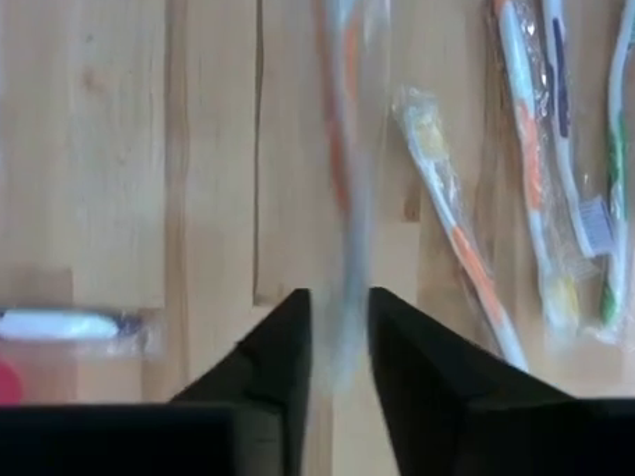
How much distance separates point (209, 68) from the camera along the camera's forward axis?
0.710ft

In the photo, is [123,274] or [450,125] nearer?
[123,274]

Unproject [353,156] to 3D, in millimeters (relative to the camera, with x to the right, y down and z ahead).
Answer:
(18, -42, 232)

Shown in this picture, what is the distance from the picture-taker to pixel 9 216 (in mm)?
207

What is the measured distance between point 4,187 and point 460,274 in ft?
0.757

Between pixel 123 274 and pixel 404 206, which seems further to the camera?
pixel 404 206

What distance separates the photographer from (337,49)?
226 millimetres

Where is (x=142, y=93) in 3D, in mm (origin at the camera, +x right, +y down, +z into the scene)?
(-83, -69, 212)

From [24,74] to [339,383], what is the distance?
0.215m

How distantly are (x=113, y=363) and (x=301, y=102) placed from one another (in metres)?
0.160

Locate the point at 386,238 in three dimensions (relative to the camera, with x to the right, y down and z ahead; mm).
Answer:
(36, 0, 239)

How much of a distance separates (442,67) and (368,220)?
88mm

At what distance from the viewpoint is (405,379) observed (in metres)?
0.080

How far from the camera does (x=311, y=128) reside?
0.227 metres

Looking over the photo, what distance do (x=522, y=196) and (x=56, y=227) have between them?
0.240m

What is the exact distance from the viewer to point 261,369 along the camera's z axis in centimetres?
6.7

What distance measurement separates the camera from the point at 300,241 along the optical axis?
0.232 metres

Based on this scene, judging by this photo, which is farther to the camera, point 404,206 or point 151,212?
point 404,206

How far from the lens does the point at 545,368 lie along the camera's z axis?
0.260 m

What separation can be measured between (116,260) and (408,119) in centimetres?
15.9

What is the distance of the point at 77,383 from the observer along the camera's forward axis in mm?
219
